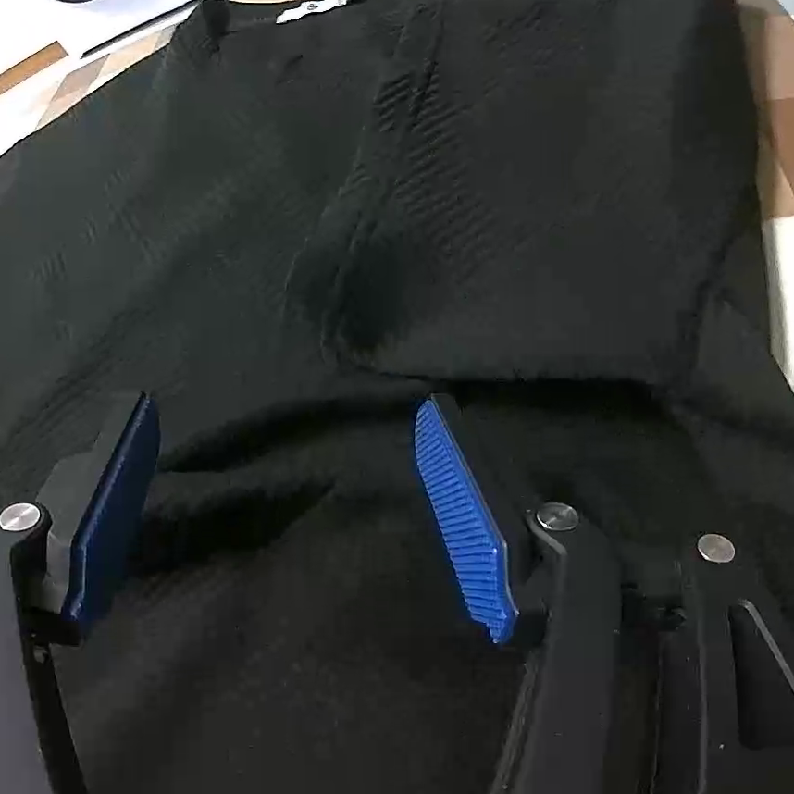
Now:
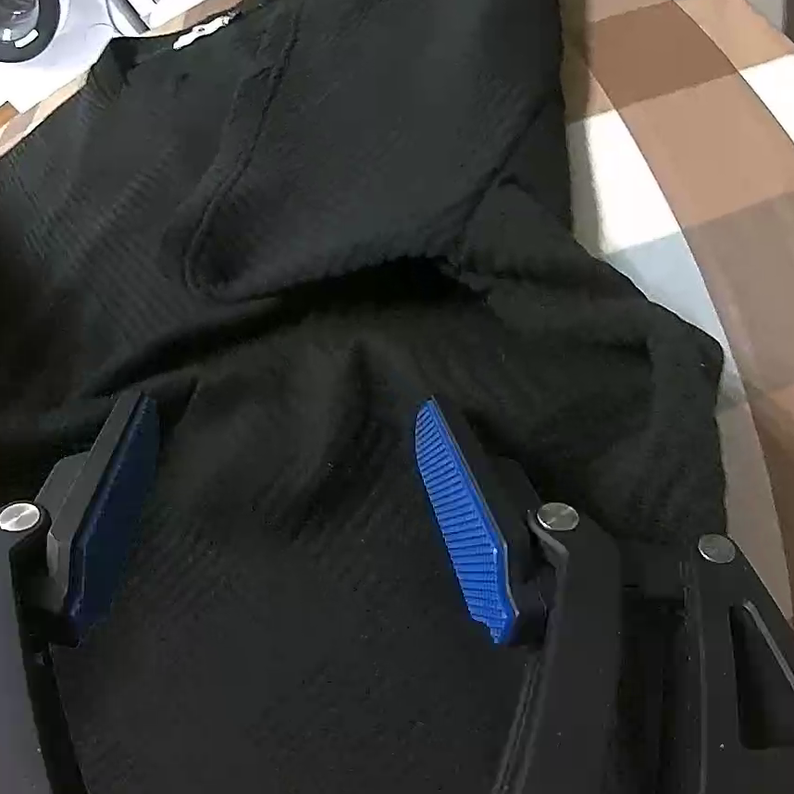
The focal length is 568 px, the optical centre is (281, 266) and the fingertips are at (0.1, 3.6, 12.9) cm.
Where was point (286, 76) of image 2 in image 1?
[432, 88]
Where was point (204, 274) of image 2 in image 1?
[346, 333]
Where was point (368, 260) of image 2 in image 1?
[566, 369]
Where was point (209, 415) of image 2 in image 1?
[346, 521]
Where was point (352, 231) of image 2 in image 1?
[532, 318]
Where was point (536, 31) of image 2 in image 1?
[734, 104]
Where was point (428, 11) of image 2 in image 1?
[598, 46]
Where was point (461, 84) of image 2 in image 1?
[658, 153]
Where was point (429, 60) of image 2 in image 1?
[607, 110]
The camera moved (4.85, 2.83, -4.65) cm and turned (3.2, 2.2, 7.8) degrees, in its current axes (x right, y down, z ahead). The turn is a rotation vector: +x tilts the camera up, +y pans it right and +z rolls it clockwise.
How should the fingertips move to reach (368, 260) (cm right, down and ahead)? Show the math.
In image 1: (566, 369)
Lens distortion: too large to triangulate
Estimated depth ≈ 19.1 cm
Right of the camera = (x − centre x) × depth ÷ focal length = (368 − 281) × 19.1 ÷ 568 = 2.9 cm
Down from the camera = (y − centre y) × depth ÷ focal length = (260 − 266) × 19.1 ÷ 568 = -0.2 cm
Offset = (right, down, depth) − fingertips = (2.9, -0.2, 19.1) − (0.1, 3.6, 12.9) = (2.8, -3.8, 6.2) cm
Between the fingers? no
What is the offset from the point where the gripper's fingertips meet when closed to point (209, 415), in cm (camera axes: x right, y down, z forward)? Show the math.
In image 1: (346, 521)
Lens distortion: significant, but it mostly cancels in the depth
Without the rotation = (346, 521) rotated by (-3.2, -2.2, -7.8) degrees = (362, 549)
Parallax in x = 362 − 209 = 153 px
Pixels from centre = 362 − 281 = 81 px
Depth = (focal length × move right − pixels from centre × move ahead) ÷ parallax = (568 × 4.85 − 81 × (-4.65)) ÷ 153 = (2754.8 − (-376.65)) ÷ 153 = 3131.45 ÷ 153 = 20.5 cm
Right of the camera ≈ -2.7 cm
Down from the camera ≈ 5.5 cm
Offset = (right, down, depth) − fingertips = (-2.7, 5.5, 20.5) − (0.1, 3.6, 12.9) = (-2.8, 1.9, 7.6) cm
Between the fingers? no
